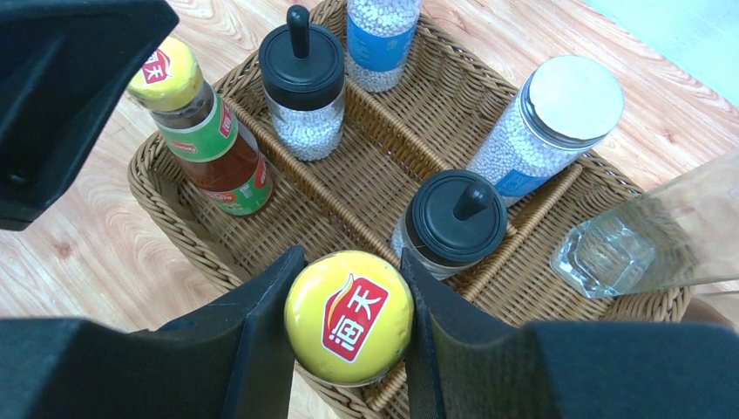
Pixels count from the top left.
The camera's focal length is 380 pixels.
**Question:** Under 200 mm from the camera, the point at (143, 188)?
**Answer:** No

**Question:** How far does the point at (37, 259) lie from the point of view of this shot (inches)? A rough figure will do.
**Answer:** 13 in

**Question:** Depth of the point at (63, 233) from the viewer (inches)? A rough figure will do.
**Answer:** 13 in

